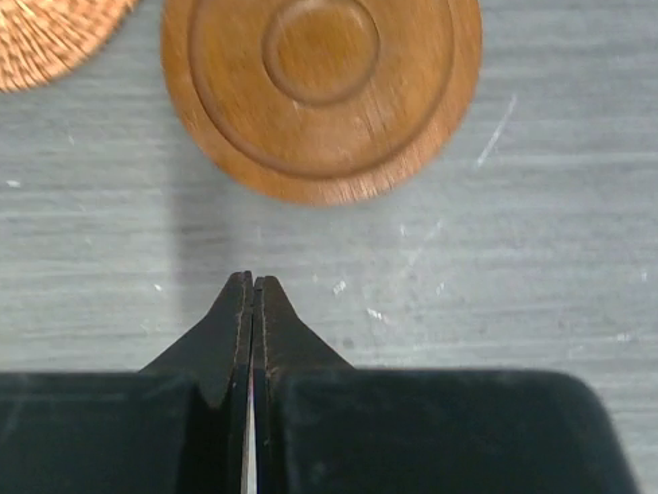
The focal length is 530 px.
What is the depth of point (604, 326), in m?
0.206
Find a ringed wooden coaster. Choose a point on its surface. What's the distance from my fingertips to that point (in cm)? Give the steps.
Where the fingertips would meet: at (252, 286), depth ≈ 14.9 cm
Ringed wooden coaster: at (323, 47), depth ≈ 18.1 cm
Ahead = object depth - fingertip depth = 18.1 - 14.9 = 3.2 cm
Right of the fingertips ≈ 2.4 cm
Down from the fingertips ≈ -7.8 cm
Total distance = √(ahead² + right² + down²) = √(3.2² + 2.4² + (-7.8)²) = 8.8 cm
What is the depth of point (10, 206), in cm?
19.2
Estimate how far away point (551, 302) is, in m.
0.204
